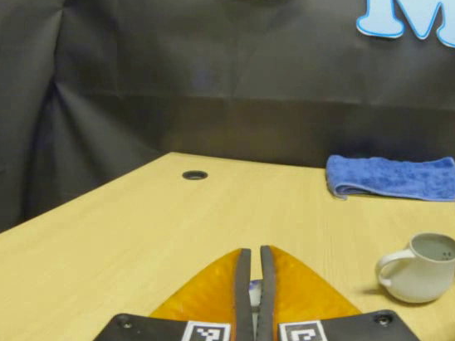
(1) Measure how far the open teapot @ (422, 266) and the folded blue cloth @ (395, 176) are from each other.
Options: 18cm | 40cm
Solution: 40cm
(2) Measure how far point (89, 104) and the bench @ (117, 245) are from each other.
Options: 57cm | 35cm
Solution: 57cm
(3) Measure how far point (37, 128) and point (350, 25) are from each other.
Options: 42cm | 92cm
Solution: 92cm
